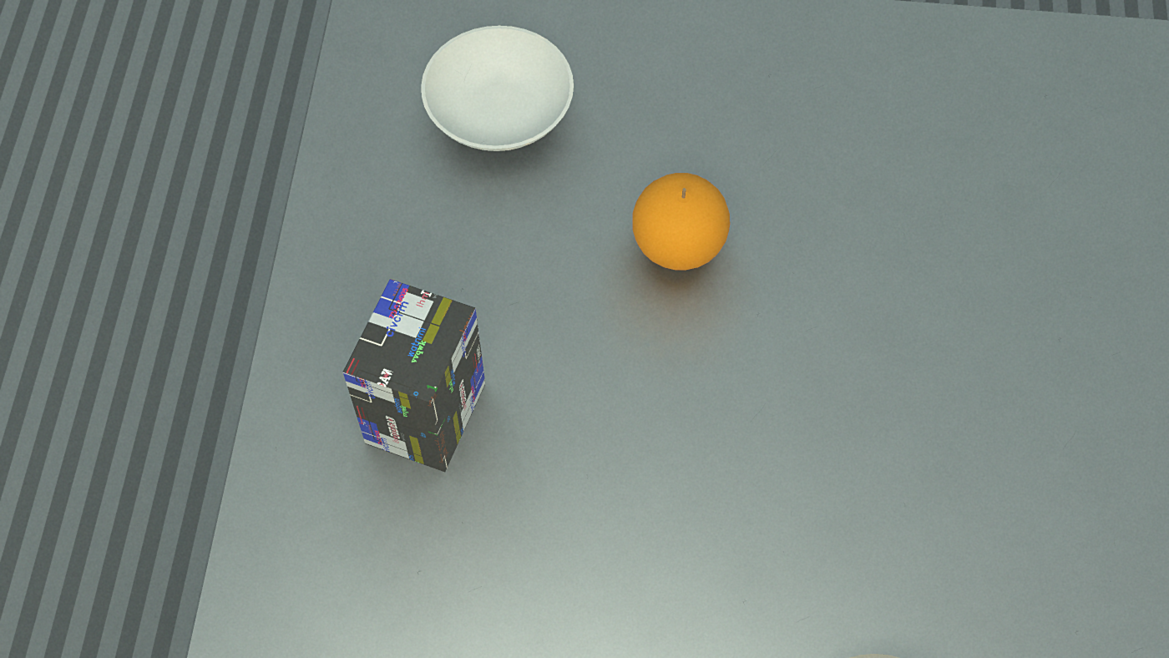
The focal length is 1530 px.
1. is pixel (x=349, y=371) nearer to camera compared to the bowl seen at (x=497, y=88)
Answer yes or no.
Yes.
2. need distance the box seen at (x=416, y=374) to the bowl seen at (x=497, y=88)
I need it in centimetres.
Approximately 34.3 cm.
3. Depth to the box seen at (x=416, y=374), please. I need it in centimetres.
Approximately 101.2 cm.
4. Quick sanity check: pixel (x=415, y=334) more than 200 cm out from the camera? Answer yes or no.
No.
5. What distance separates pixel (x=646, y=568) from the camera, in centimetres?
Approximately 107.4 cm.
6. Which is the more distant of pixel (x=496, y=38) and pixel (x=427, y=300)?
Pixel (x=496, y=38).
